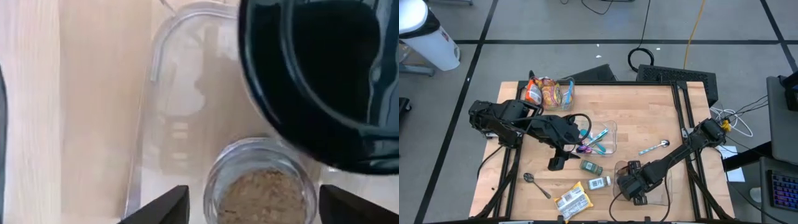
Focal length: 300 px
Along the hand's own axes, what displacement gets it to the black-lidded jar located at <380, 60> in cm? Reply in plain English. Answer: Move the gripper 1.1 centimeters to the right, 5.2 centimeters up and 5.4 centimeters back.
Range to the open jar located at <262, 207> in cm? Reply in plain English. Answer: Its depth is about 9.6 centimeters.
